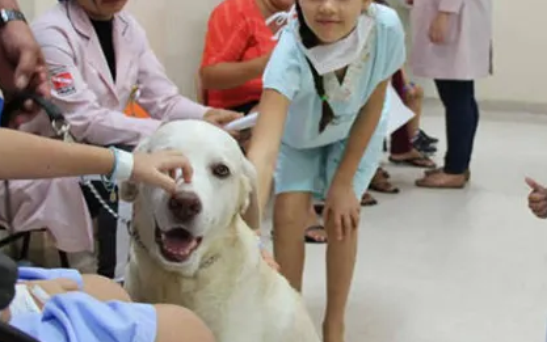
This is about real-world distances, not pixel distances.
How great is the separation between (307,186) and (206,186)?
866mm

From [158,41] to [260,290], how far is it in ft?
6.71

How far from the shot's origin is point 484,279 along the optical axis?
10.1ft

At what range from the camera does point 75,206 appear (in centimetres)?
238

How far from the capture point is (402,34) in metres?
2.30

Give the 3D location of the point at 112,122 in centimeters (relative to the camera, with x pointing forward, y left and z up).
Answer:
(243, 44, 13)

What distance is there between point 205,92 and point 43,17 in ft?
4.21

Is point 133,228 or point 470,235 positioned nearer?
point 133,228

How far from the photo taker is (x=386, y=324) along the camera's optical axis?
2705 mm

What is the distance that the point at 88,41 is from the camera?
8.49 ft

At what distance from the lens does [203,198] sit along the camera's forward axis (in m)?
1.53

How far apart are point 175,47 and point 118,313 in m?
2.67

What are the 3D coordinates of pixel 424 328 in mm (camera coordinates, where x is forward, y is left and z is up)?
(2665, -455, -474)

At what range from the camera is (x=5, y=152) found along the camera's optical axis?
127 cm

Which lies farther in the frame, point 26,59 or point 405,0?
point 405,0

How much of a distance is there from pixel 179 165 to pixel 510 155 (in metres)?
4.08

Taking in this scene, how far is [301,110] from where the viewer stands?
2262 mm

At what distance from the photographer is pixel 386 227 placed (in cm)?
375

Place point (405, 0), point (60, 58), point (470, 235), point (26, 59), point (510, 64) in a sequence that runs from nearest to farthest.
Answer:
1. point (26, 59)
2. point (60, 58)
3. point (470, 235)
4. point (405, 0)
5. point (510, 64)

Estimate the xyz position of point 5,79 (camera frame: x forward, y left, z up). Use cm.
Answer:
(213, 63, 22)

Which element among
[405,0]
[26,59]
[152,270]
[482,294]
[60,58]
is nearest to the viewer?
[152,270]

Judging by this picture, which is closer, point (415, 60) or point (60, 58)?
point (60, 58)

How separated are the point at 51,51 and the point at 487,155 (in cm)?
335
